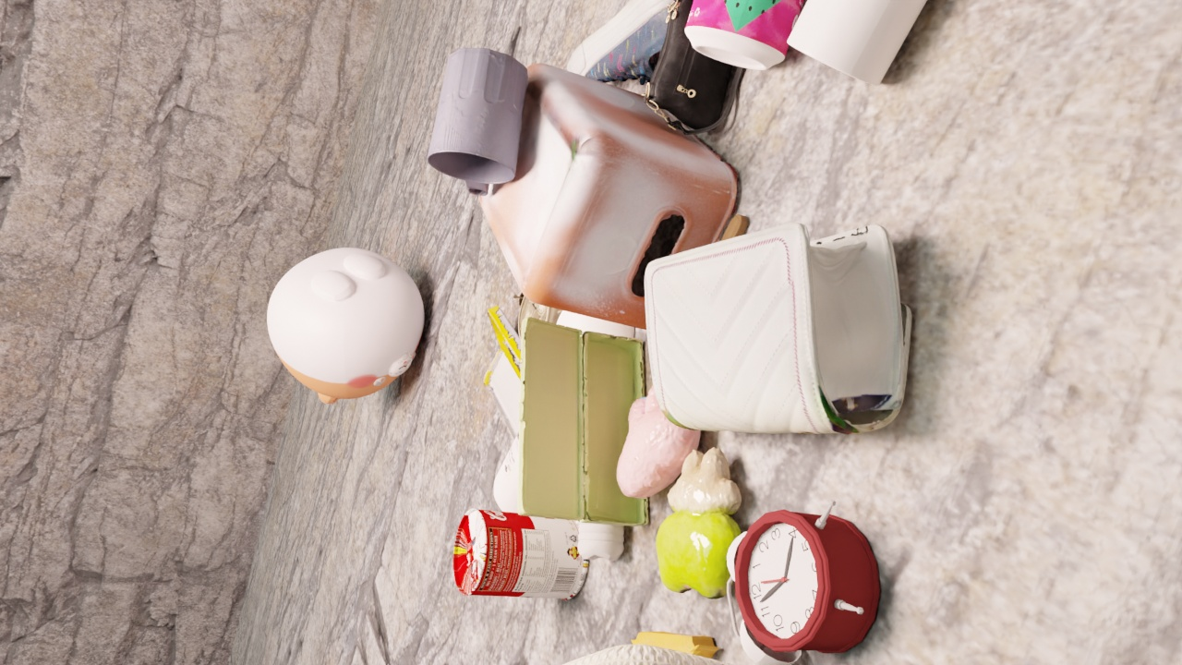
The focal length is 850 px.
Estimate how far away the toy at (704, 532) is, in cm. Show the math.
Opposite edges: (717, 447), (681, 592)
Real span ≈ 12.1 cm
Span in pixels = √((717 - 681)² + (592 - 447)²) = 149 px
Distance from the camera = focal length · real span / span in pixels = 850 · 12.1 / 149 = 69.0 cm
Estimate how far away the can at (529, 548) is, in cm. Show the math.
Opposite edges: (453, 555), (588, 562)
Real span ≈ 14.1 cm
Span in pixels = √((588 - 453)² + (562 - 555)²) = 135 px
Distance from the camera = focal length · real span / span in pixels = 850 · 14.1 / 135 = 88.8 cm
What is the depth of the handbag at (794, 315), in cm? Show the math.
Opposite edges: (644, 324), (912, 324)
Real span ≈ 19.5 cm
Span in pixels = 912 - 644 = 268 px
Distance from the camera = focal length · real span / span in pixels = 850 · 19.5 / 268 = 61.8 cm
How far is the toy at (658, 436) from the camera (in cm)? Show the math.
Opposite edges: (653, 388), (628, 496)
Real span ≈ 10.0 cm
Span in pixels = √((653 - 628)² + (496 - 388)²) = 111 px
Distance from the camera = focal length · real span / span in pixels = 850 · 10.0 / 111 = 76.6 cm
